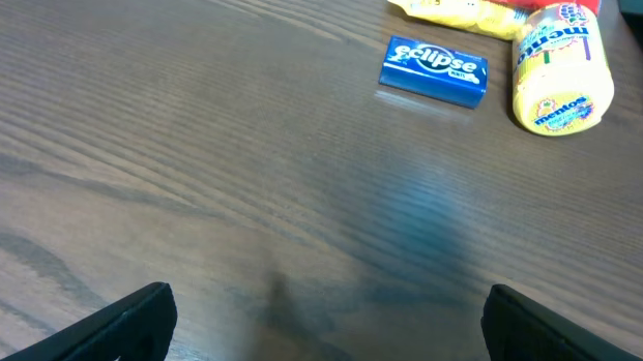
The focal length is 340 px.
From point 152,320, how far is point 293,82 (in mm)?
204

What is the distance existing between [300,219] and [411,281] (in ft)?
0.24

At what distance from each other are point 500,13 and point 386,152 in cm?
16.8

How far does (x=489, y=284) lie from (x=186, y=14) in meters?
0.31

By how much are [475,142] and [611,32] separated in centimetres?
22.9

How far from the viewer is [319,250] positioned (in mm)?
191

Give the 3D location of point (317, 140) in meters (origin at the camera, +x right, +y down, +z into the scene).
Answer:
(-0.003, -0.028, 0.230)

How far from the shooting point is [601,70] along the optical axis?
0.21 metres

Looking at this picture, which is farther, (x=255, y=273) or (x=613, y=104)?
(x=613, y=104)

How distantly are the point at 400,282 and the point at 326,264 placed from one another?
42 millimetres

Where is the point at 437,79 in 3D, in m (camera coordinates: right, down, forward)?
(0.083, -0.073, 0.241)

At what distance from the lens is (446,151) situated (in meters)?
0.23

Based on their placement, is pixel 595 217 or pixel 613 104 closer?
pixel 595 217

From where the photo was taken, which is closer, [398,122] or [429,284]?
[429,284]

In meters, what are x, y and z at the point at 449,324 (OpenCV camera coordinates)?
(0.068, 0.076, 0.176)

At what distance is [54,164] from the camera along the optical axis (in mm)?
206

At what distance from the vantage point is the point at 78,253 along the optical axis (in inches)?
7.11

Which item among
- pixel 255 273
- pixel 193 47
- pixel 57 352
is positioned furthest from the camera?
pixel 193 47

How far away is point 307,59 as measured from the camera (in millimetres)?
270

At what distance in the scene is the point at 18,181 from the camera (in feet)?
0.65

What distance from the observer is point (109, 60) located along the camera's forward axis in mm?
254

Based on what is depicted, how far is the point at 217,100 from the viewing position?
0.791ft

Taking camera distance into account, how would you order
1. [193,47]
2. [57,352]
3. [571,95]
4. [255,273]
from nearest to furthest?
[57,352] < [255,273] < [571,95] < [193,47]
